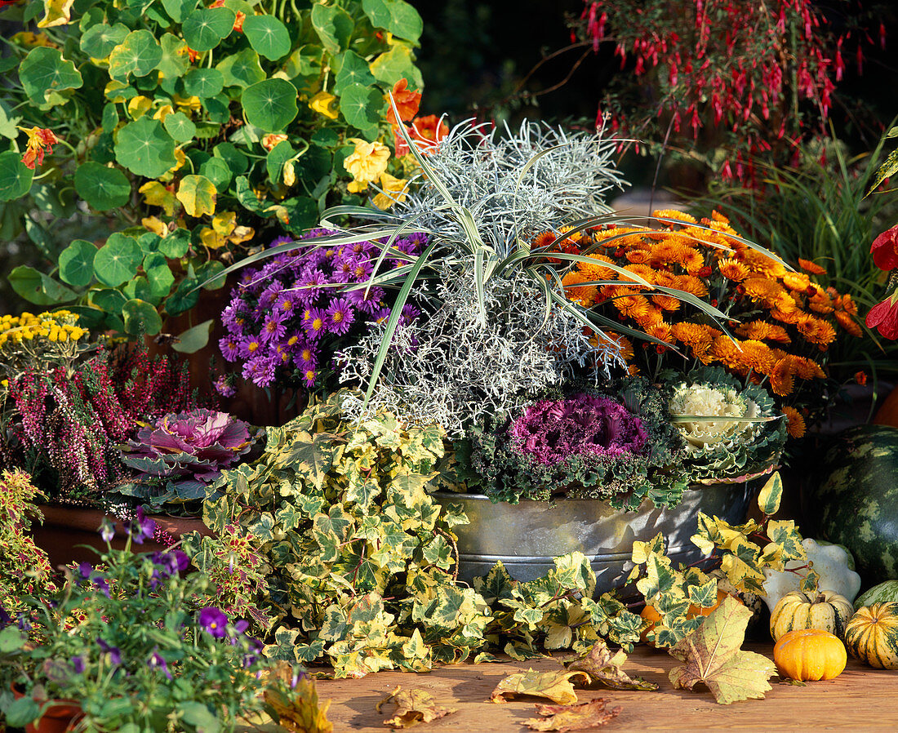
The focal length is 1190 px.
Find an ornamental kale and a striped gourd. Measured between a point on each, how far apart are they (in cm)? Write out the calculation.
Ornamental kale: at (581, 449), depth ≈ 139.3 cm
Striped gourd: at (811, 613), depth ≈ 143.3 cm
Difference across the image ≈ 34.5 cm
Depth difference = 143.3 − 139.3 = 4.0 cm
Straight-line distance = √(difference across the image² + depth difference²) = √(34.5² + 4.0²) = 34.7 cm
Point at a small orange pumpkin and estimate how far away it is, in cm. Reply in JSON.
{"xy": [809, 655], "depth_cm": 134.7}
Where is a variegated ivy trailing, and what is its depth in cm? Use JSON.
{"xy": [387, 554], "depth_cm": 137.6}
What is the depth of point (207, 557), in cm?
132.7
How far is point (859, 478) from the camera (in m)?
1.587
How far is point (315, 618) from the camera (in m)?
1.406
